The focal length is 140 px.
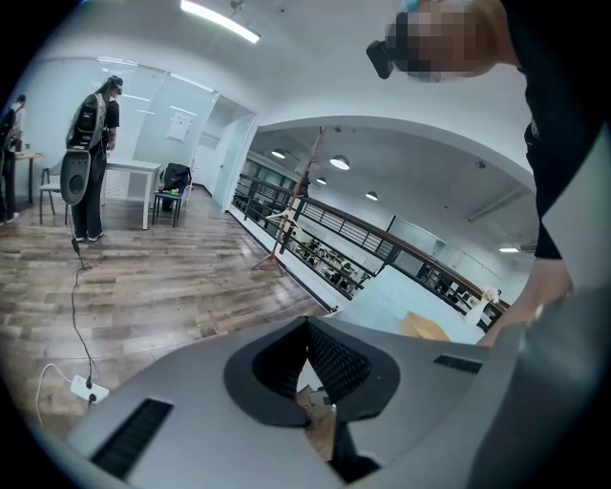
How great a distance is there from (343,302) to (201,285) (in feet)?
4.754

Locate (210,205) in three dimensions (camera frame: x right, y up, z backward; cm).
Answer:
(-230.1, 98.1, -310.5)

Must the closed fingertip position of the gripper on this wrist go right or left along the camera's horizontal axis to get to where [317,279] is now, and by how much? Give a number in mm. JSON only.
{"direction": "right", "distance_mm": 155}

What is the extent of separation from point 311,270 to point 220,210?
2.653 metres

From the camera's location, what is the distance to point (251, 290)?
1.288 m

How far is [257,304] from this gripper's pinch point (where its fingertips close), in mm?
1229

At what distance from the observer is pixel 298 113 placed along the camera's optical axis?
6.308 ft

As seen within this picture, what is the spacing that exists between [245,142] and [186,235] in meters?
2.368

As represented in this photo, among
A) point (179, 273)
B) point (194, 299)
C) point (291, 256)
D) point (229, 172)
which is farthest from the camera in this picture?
point (229, 172)

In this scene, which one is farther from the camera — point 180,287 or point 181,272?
point 181,272

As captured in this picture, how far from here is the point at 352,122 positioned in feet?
4.871

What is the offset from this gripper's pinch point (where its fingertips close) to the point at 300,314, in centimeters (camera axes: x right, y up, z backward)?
(-4.9, -59.2, -116.4)

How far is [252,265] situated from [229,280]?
0.406 m

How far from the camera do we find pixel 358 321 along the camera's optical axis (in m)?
0.306

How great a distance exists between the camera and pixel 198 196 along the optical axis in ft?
11.201

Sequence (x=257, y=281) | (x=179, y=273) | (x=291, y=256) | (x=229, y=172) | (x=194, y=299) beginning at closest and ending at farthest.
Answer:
(x=194, y=299)
(x=179, y=273)
(x=257, y=281)
(x=291, y=256)
(x=229, y=172)

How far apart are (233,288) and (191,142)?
2.780 metres

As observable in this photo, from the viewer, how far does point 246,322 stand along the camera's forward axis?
96.1 centimetres

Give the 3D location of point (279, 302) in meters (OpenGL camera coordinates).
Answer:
(-0.241, -0.537, -1.307)

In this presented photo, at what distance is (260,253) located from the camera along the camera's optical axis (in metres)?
2.013

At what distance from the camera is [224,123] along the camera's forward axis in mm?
3907

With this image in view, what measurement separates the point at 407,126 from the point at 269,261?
7.573ft

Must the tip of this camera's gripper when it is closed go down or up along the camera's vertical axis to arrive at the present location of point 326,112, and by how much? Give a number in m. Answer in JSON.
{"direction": "up", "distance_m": 1.935}

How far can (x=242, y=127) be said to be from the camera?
2.688 m

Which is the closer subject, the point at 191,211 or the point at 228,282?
the point at 228,282

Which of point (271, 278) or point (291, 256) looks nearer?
point (271, 278)

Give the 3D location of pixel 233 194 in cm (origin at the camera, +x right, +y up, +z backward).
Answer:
(-163.5, 118.5, -302.1)
